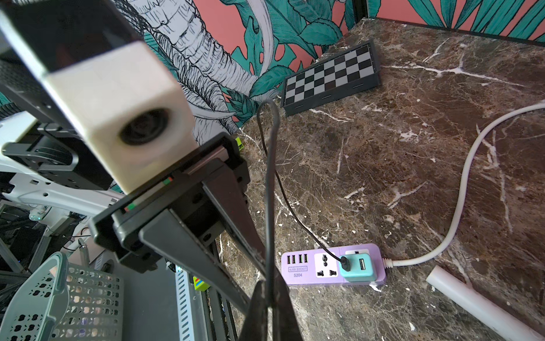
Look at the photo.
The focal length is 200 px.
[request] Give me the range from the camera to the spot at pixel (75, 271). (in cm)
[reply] 45.9 centimetres
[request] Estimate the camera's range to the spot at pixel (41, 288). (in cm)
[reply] 48.2 centimetres
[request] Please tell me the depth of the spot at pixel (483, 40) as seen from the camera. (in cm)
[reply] 40.5 centimetres
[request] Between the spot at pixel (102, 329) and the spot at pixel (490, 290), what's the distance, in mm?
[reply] 720 millimetres
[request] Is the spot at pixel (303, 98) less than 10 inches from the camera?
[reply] No
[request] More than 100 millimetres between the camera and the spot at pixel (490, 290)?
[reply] Yes
